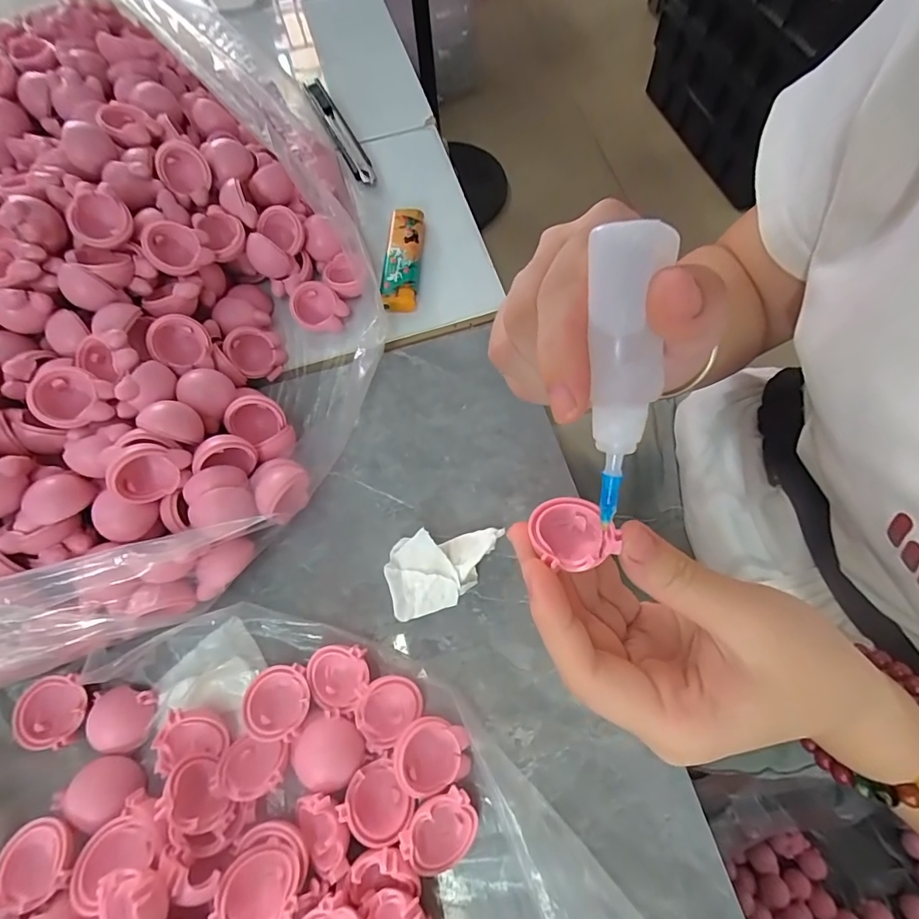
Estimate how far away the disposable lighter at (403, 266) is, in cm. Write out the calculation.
Edge pixels: (409, 208), (396, 312)
Physical size: about 6.9 cm
Size in the image = sqrt((409 - 396)^2 + (312 - 208)^2) = 105 px
Focal length: about 480 px
Depth = focal length * physical size / size in the image = 480 * 6.9 / 105 = 31.5 cm
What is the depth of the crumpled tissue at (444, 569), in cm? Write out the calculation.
Edge pixels: (395, 617), (504, 529)
Physical size: about 6.9 cm
Size in the image = sqrt((504 - 395)^2 + (617 - 529)^2) = 140 px
Depth = focal length * physical size / size in the image = 480 * 6.9 / 140 = 23.7 cm
